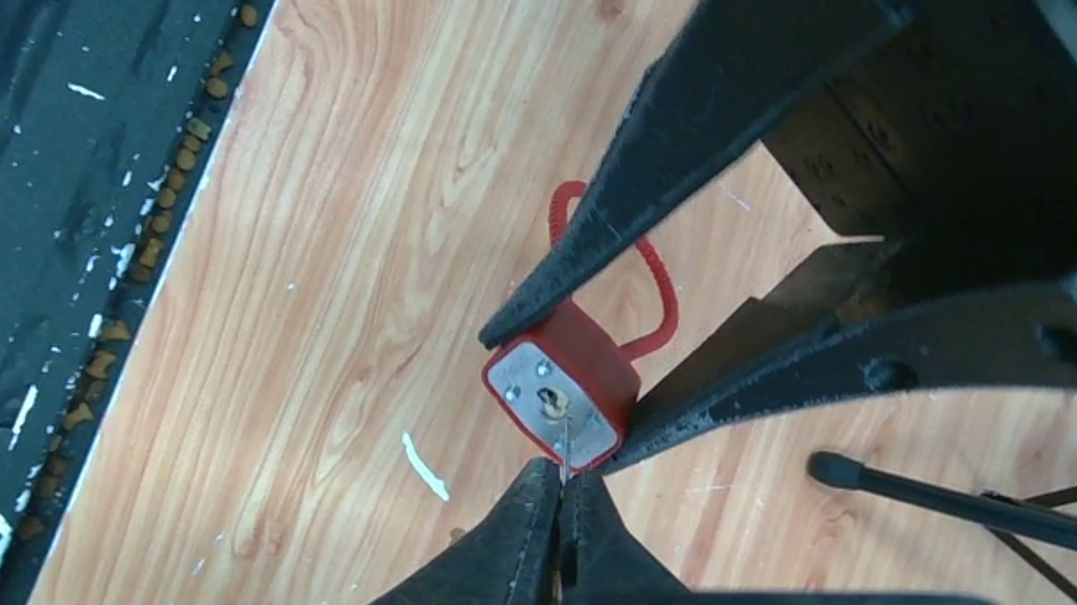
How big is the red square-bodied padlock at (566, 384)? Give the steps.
Real span: about 3.2 cm
Edges: (523, 333), (618, 447)
Apparent span = sqrt((618 - 523)^2 + (447 - 333)^2) = 148 px
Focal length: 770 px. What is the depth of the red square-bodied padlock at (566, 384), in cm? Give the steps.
Distance from the camera = focal length * real span / apparent span = 770 * 3.2 / 148 = 16.6 cm
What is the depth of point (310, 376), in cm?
27.9
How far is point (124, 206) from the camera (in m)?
0.242
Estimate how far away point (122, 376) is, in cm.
24.8
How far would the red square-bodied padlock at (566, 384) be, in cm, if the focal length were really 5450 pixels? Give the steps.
Distance from the camera = focal length * real span / apparent span = 5450 * 3.2 / 148 = 117.8 cm
